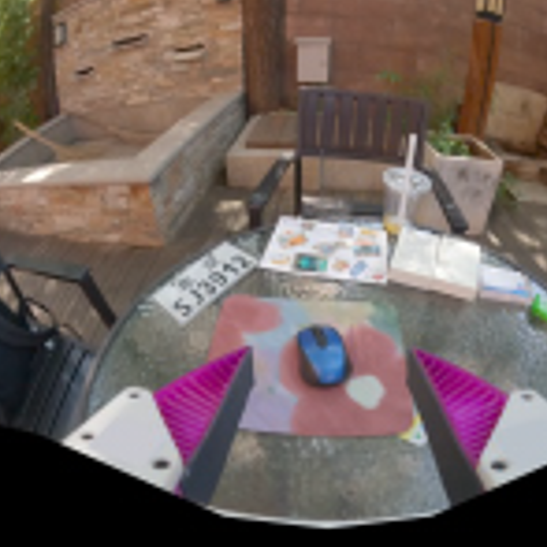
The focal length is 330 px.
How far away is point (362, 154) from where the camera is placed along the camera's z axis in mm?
1110

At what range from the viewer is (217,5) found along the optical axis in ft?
7.231

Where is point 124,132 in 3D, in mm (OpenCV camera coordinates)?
(-1784, -1531, 3209)

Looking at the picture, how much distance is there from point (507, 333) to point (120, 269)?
66.95 inches

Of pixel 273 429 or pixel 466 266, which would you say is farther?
pixel 466 266

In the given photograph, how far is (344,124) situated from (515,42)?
298.8 centimetres

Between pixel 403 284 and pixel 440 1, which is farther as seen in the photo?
pixel 440 1

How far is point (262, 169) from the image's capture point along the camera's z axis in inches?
84.53

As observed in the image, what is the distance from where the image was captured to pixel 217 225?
1886 mm

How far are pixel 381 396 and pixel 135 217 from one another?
1.617 m

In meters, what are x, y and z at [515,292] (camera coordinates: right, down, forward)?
(0.389, 0.043, 0.426)

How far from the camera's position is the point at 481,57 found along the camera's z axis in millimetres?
1391

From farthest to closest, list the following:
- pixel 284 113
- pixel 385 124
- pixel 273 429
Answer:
pixel 284 113 > pixel 385 124 > pixel 273 429

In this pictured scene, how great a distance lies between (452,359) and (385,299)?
0.456ft

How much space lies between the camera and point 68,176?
1564 mm

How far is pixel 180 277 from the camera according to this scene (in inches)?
20.80

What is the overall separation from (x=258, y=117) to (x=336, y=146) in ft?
6.086

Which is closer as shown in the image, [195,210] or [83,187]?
[83,187]

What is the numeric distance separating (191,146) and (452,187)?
1566 mm

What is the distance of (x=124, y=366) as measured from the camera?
0.405 meters

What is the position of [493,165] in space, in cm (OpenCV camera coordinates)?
(116.1, -55.8, 138.1)

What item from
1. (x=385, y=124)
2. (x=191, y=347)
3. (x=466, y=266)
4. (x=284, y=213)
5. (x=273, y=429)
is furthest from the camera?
(x=284, y=213)

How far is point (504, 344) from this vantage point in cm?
38.2
